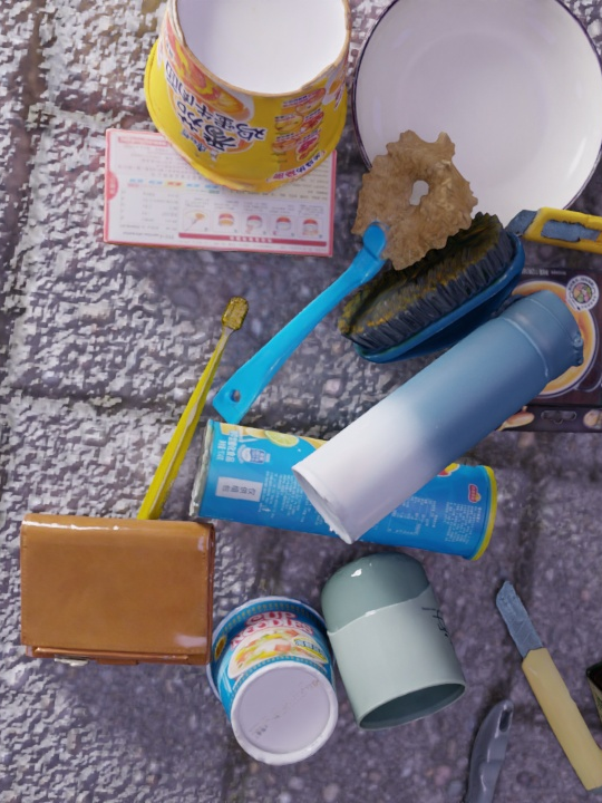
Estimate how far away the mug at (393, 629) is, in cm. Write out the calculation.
Edge pixels: (360, 557), (415, 720)
Physical size across the view ≈ 12.5 cm
Apparent size = √((415 - 360)² + (720 - 557)²) = 172 px
Focal length ≈ 1020 px
Depth = focal length · physical size / apparent size = 1020 · 12.5 / 172 = 74.1 cm
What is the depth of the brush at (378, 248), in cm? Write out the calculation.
Edge pixels: (211, 403), (469, 184)
Physical size across the view ≈ 23.4 cm
Apparent size = √((469 - 211)² + (403 - 184)²) = 338 px
Depth = focal length · physical size / apparent size = 1020 · 23.4 / 338 = 70.6 cm
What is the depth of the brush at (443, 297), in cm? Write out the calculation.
Edge pixels: (352, 344), (522, 246)
Physical size across the view ≈ 14.1 cm
Apparent size = √((522 - 352)² + (344 - 246)²) = 196 px
Depth = focal length · physical size / apparent size = 1020 · 14.1 / 196 = 73.4 cm
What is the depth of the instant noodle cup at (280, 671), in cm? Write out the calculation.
Edge pixels: (274, 596), (274, 765)
Physical size across the view ≈ 11.9 cm
Apparent size = 765 - 596 = 169 px
Depth = focal length · physical size / apparent size = 1020 · 11.9 / 169 = 71.8 cm
